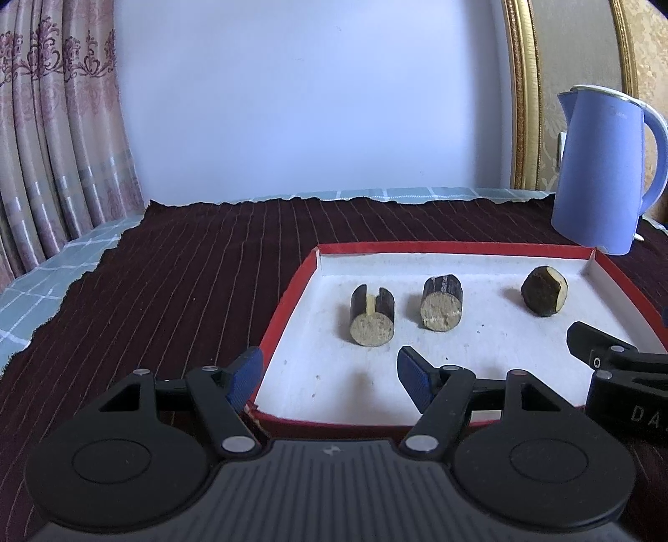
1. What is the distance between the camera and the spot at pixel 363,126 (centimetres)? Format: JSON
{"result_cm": 75.2}
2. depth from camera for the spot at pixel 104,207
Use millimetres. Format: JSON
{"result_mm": 875}
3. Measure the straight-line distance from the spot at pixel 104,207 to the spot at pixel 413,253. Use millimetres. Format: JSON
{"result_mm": 1082}
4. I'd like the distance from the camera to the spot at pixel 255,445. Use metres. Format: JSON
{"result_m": 0.061}
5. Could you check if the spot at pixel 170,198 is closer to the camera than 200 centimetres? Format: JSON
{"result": true}
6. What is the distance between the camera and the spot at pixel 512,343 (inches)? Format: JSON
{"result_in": 8.1}
